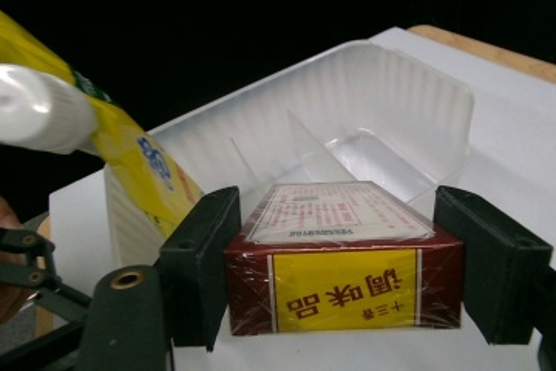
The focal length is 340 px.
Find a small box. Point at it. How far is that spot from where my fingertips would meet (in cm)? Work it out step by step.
Where the fingertips would meet: at (334, 205), depth ≈ 11.2 cm
Small box: at (342, 263), depth ≈ 7.7 cm
Forward = object depth - fingertip depth = 7.7 - 11.2 = -3.5 cm
Right of the fingertips ≈ -0.1 cm
Down from the fingertips ≈ 1.1 cm
Distance = √(forward² + right² + down²) = √((-3.5)² + (-0.1)² + 1.1²) = 3.7 cm
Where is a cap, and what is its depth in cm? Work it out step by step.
Position in the image: (39, 118)
Edge pixels: (31, 149), (43, 72)
Apparent span = √((43 - 31)² + (149 - 72)²) = 78 px
Physical span ≈ 1.9 cm
Distance = focal length × physical span / apparent span = 340 × 1.9 / 78 = 8.3 cm
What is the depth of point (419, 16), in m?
1.282
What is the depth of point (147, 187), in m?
0.125
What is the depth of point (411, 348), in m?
0.204
